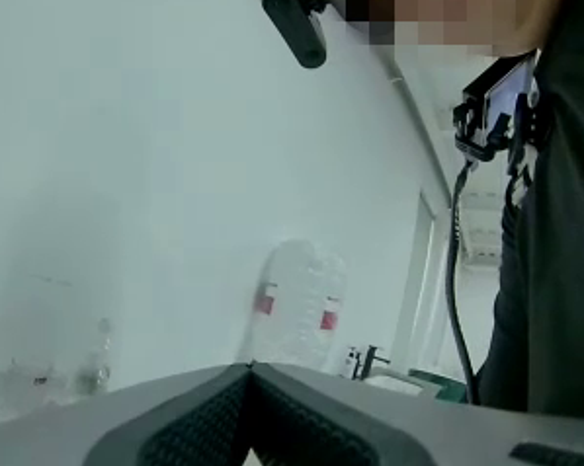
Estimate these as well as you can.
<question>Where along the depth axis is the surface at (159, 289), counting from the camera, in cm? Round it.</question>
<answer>Maybe 68 centimetres.</answer>
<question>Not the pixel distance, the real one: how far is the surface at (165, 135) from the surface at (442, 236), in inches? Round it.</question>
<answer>That's roughly 152 inches.</answer>
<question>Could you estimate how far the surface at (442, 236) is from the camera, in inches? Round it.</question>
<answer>That's 148 inches.</answer>
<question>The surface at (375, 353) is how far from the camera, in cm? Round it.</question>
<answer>It's about 178 centimetres away.</answer>
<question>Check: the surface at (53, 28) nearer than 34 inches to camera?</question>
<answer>Yes.</answer>
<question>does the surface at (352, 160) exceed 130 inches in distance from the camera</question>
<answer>No.</answer>
